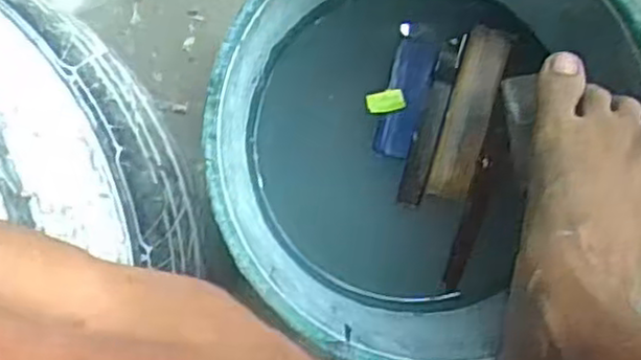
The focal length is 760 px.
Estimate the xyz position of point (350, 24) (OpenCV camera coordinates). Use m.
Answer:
(0.026, -0.134, 0.660)

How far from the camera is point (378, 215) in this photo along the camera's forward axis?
2.198 feet

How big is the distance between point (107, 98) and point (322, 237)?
21.6 cm

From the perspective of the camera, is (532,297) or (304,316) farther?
(304,316)

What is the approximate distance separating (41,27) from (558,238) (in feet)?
1.350

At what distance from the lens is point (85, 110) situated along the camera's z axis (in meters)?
0.572

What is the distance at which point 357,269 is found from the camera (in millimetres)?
665

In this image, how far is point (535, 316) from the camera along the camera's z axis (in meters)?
0.423

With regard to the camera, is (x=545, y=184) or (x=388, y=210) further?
(x=388, y=210)

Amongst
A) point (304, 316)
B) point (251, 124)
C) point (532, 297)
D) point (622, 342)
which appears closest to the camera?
point (622, 342)

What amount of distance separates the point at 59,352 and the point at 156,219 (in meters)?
0.514

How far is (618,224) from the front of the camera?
0.452 metres

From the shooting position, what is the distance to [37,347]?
0.329 ft

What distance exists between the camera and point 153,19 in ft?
2.732

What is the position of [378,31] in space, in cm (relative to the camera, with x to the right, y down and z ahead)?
(5.0, -12.8, 65.8)

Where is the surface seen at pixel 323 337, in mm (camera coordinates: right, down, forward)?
(2, 102, 495)

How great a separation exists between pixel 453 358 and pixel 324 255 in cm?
18.7

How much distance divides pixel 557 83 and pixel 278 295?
238 millimetres

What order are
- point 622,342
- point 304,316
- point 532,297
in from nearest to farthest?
point 622,342 → point 532,297 → point 304,316

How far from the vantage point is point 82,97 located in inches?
22.70

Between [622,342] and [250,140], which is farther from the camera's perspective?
[250,140]

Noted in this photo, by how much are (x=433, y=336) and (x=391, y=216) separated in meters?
0.139

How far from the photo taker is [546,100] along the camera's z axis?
20.26 inches
